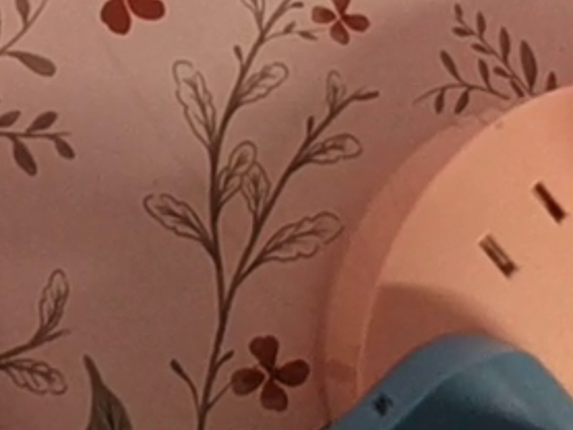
Prompt: Could you estimate how far point (261, 311) is from the camera?
Response: 13.3 cm

Prompt: Based on this photo, what's the distance between point (11, 428) and point (551, 145)?
Response: 10.7 cm

Prompt: Say the depth of point (11, 428).
Response: 11.6 cm

Prompt: what depth is point (226, 255) at
Response: 13.2 cm

Prompt: How far into the scene is point (462, 306), counting from the camera?
Response: 11.2 cm

Prompt: What distance is point (563, 346) from the camera at?
Response: 11.4 cm

